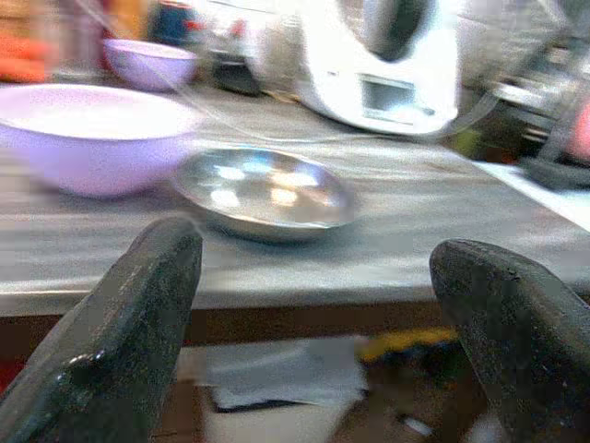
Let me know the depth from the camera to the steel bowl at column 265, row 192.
0.369 meters

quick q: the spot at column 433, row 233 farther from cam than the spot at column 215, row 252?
yes

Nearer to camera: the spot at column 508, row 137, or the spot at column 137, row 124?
the spot at column 137, row 124

